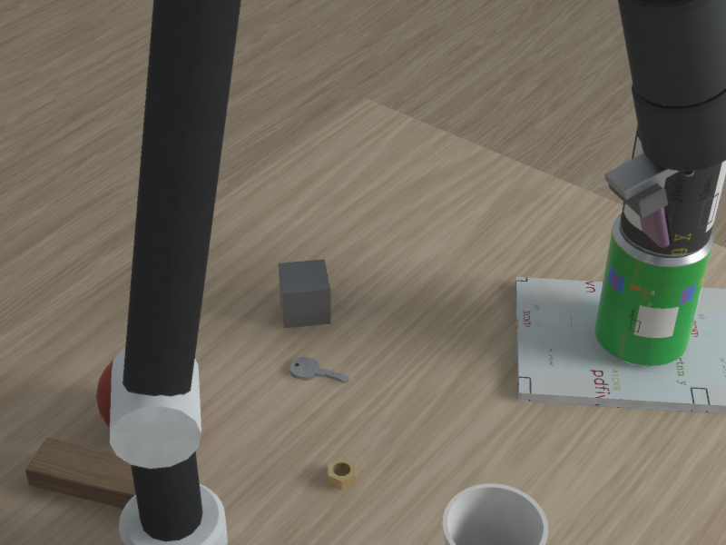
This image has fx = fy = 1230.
- Work out whether pixel column 350, row 242 or the block at column 82, row 472 is the more distant one. Reply in plain English.
- Pixel column 350, row 242 is deeper.
- Pixel column 112, row 441 vs the nut at column 341, row 468, which is nearer the lens? Reply in plain English.
- That would be pixel column 112, row 441.
- Now find how far pixel column 350, row 242 is from the cube at column 305, row 293. (in centimeters) Reply in plain English.
- The distance is about 12.3 centimeters.
- What's the range from the camera to the can at column 648, row 302, in centimeters? Reply in plain English.
- Somewhere near 91.8 centimeters.
- Which of these is closer to the viewer: the cube at column 305, row 293 or pixel column 594, row 94? Reply in plain English.
- That's the cube at column 305, row 293.
